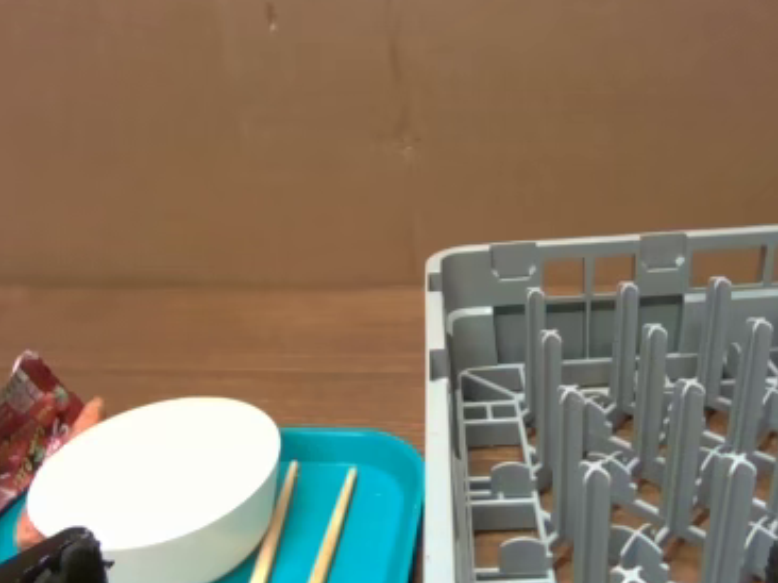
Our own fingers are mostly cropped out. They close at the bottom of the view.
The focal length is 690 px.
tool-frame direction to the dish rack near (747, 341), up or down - down
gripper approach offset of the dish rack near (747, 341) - 26.3 cm
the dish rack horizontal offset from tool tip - 16.9 cm to the right
